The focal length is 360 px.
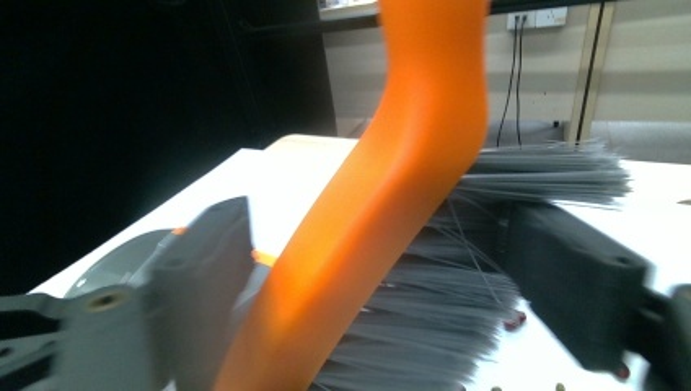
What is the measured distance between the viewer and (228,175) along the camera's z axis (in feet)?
1.625

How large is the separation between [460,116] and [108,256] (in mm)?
375

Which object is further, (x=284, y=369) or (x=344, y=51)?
(x=344, y=51)

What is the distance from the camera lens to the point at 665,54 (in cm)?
105.8

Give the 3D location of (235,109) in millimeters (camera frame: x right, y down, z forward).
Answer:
(-433, -336, 1402)

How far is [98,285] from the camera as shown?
314 millimetres

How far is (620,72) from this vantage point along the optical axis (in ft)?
3.716

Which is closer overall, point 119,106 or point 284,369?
point 284,369

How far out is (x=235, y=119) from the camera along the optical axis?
1425 mm

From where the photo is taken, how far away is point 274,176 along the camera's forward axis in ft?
1.526

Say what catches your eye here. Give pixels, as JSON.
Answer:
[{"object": "grey bristles", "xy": [457, 300]}]

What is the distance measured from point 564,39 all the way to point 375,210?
137.8 cm

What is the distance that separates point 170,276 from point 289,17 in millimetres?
1291

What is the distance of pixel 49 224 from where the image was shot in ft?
3.026

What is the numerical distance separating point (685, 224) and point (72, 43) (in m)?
1.283

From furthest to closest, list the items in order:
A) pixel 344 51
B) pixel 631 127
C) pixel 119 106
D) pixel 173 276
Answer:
1. pixel 344 51
2. pixel 631 127
3. pixel 119 106
4. pixel 173 276

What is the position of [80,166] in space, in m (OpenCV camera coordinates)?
(-0.737, -0.077, 0.981)

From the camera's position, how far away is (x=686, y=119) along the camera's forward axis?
1.119 m
